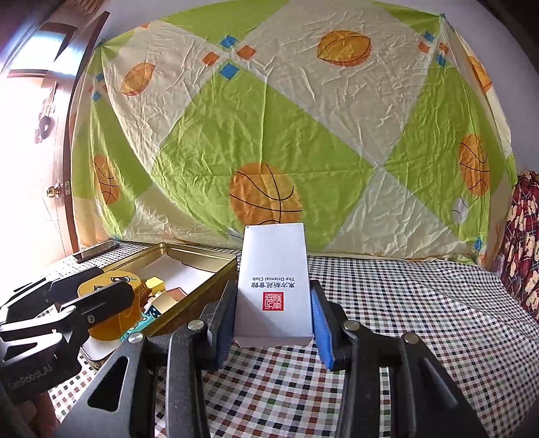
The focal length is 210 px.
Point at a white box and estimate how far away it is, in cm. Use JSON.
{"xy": [274, 315], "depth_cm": 9.8}
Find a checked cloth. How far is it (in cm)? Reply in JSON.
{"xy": [270, 393], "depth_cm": 15.0}
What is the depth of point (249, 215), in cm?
43.6
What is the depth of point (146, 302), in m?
0.241
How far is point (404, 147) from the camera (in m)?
0.348
